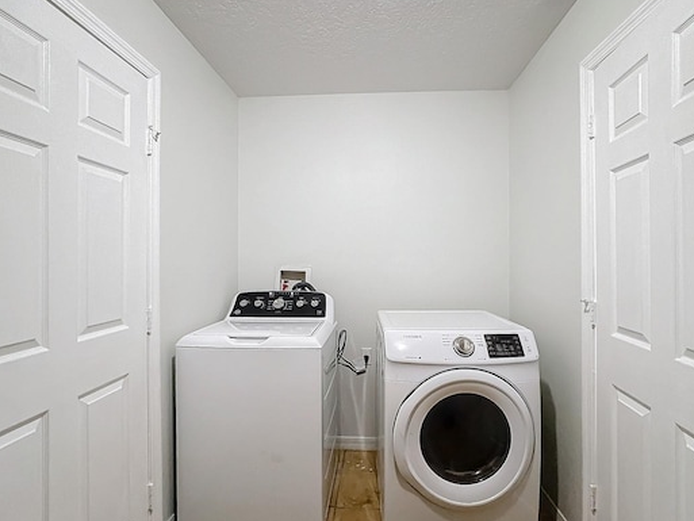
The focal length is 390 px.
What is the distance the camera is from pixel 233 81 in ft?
8.05

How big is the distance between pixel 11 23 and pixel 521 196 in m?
2.33

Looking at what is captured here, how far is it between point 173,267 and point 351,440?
65.5 inches

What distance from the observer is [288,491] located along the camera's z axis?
5.48ft

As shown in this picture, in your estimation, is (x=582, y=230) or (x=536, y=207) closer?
(x=582, y=230)

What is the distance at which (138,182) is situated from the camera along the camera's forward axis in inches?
61.3

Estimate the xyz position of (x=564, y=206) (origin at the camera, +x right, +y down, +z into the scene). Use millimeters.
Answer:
(998, -247, 1741)

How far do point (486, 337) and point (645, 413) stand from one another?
591 millimetres

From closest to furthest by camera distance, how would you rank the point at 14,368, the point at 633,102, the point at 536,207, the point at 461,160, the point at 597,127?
the point at 14,368 → the point at 633,102 → the point at 597,127 → the point at 536,207 → the point at 461,160

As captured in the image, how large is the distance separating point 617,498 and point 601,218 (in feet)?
3.35

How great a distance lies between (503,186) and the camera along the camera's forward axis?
2.54m

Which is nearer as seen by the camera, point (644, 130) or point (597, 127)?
point (644, 130)

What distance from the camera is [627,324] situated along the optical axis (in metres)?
1.30

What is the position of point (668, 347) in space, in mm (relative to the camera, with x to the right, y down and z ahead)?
(934, 251, 1090)

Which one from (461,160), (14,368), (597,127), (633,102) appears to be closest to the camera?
(14,368)

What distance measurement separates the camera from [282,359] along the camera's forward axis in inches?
65.7

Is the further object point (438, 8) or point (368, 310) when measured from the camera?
point (368, 310)

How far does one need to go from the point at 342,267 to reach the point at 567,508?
175 centimetres

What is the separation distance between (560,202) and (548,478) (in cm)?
137

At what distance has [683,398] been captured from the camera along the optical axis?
3.38 ft

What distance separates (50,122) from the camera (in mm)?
1142

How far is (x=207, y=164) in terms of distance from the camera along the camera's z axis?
2194 millimetres

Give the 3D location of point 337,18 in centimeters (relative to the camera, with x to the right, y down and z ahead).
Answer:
(-4, -112, 180)
